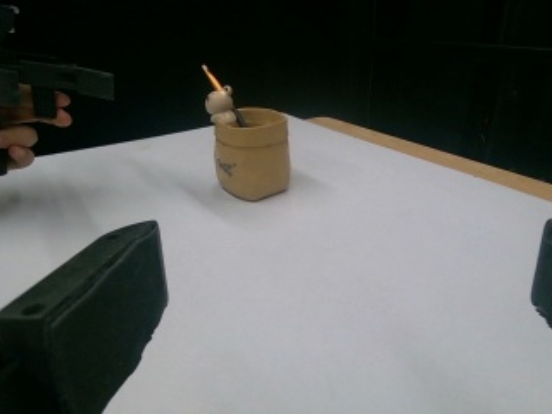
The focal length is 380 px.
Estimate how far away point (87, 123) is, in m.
0.898
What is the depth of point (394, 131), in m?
1.560
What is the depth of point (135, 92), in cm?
94.0
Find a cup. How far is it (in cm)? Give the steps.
Location: (250, 147)
Edges: (214, 154), (288, 154)
Size in pixels = 288 − 214 = 74 px
Actual size ≈ 7.5 cm
Depth = focal length × actual size / size in pixels = 380 × 7.5 / 74 = 38.5 cm
